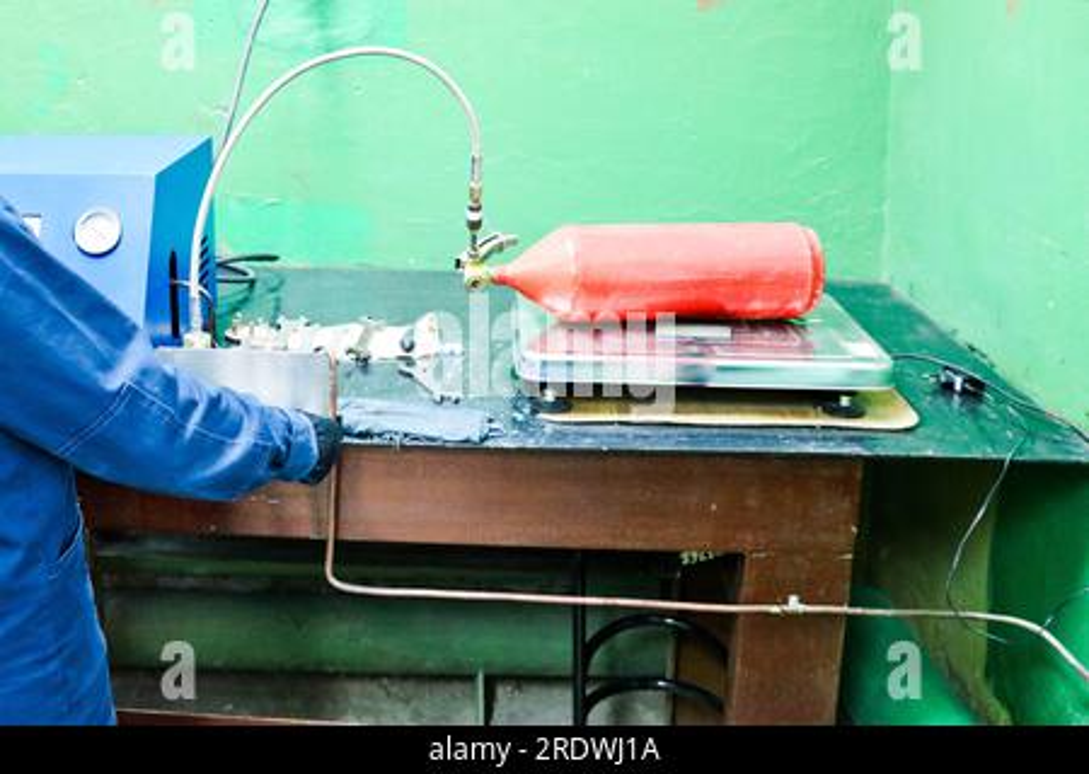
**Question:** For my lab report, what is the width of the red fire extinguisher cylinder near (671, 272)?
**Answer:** 11 centimetres

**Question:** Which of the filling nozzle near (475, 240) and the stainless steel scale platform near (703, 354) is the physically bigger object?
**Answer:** the stainless steel scale platform

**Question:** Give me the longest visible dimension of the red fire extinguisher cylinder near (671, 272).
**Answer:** 39 centimetres

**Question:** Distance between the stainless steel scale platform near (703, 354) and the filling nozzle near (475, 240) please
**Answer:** 34 centimetres

